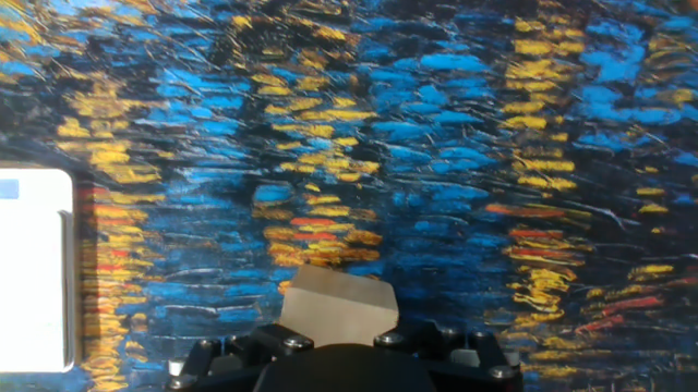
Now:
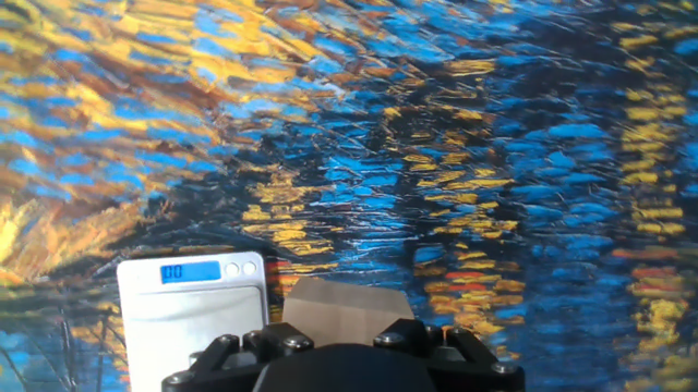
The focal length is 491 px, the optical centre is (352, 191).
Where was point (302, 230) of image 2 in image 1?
[125, 152]
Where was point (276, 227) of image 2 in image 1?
[95, 146]
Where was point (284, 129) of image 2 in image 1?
[114, 31]
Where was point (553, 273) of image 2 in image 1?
[415, 227]
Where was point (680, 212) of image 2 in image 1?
[570, 166]
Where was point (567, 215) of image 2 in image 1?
[436, 159]
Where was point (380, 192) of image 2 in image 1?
[220, 115]
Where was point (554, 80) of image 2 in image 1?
[432, 1]
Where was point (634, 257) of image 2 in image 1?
[512, 214]
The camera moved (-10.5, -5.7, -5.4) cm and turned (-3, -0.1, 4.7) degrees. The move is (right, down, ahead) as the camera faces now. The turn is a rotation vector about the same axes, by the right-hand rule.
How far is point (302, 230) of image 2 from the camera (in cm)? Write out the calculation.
Match in image 1: (125, 152)
Lens distortion: small
With the camera's turn undone = (125, 152) rotated by (3, 0.1, -4.7) degrees = (122, 145)
Parallax in x = 122 − 302 = -180 px
Pixels from centre = 122 − 352 = -230 px
Depth = (focal length × move right − pixels from centre × move ahead) ÷ parallax = (491 × (-10.5) − (-230) × (-5.4)) ÷ (-180) = (-5155.5 − 1242) ÷ (-180) = -6397.5 ÷ (-180) = 35.5 cm
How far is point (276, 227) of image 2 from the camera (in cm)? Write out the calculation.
Match in image 1: (95, 146)
Lens distortion: small
With the camera's turn undone = (95, 146) rotated by (3, 0.1, -4.7) degrees = (91, 141)
Parallax in x = 91 − 276 = -185 px
Pixels from centre = 91 − 352 = -261 px
Depth = (focal length × move right − pixels from centre × move ahead) ÷ parallax = (491 × (-10.5) − (-261) × (-5.4)) ÷ (-185) = (-5155.5 − 1409.4) ÷ (-185) = -6564.9 ÷ (-185) = 35.5 cm
